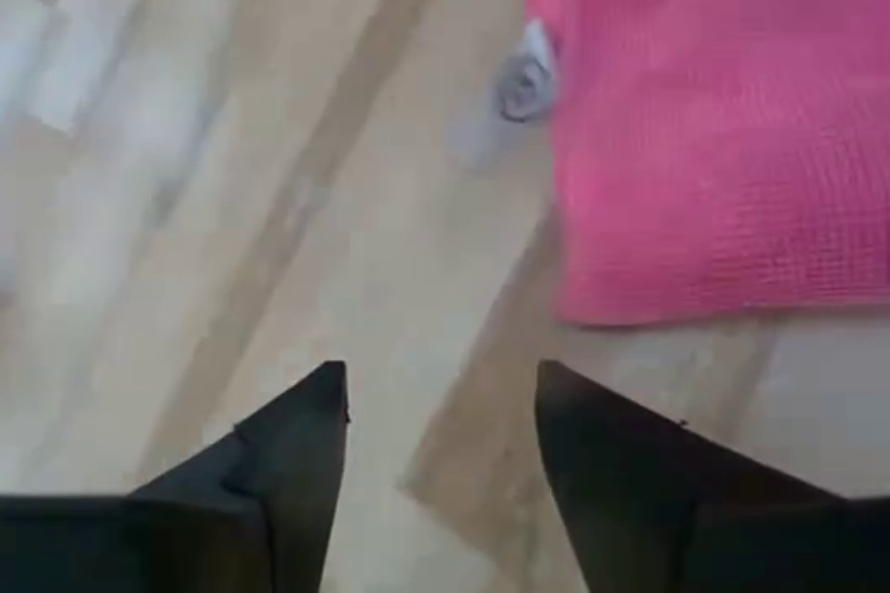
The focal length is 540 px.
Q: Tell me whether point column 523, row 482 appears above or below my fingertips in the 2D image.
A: In the 2D image, point column 523, row 482 is below the fingertips.
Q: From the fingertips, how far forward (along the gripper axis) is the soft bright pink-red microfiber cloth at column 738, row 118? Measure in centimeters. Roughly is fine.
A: It's 5 centimeters.
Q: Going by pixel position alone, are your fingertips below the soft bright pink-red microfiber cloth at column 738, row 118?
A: Yes.
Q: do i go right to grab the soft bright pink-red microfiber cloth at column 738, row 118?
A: Yes.
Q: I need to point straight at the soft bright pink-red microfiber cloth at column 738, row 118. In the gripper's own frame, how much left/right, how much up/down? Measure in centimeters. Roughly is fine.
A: It's 8 centimeters to the right and 5 centimeters up.
